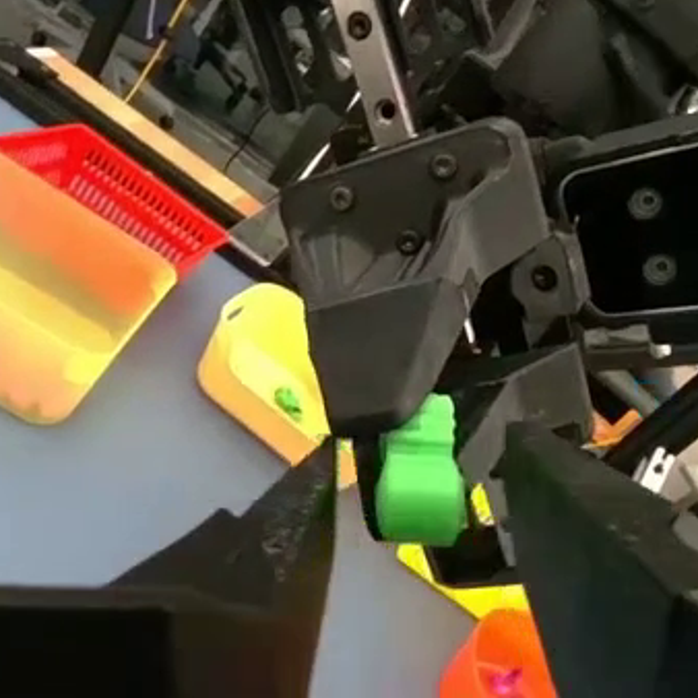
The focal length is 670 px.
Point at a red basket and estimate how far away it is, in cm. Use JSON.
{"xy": [67, 153], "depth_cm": 52.7}
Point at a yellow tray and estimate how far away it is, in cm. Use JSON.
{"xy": [261, 335], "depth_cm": 53.0}
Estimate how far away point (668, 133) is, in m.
0.161
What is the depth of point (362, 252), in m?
0.151
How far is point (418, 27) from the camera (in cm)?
16.1
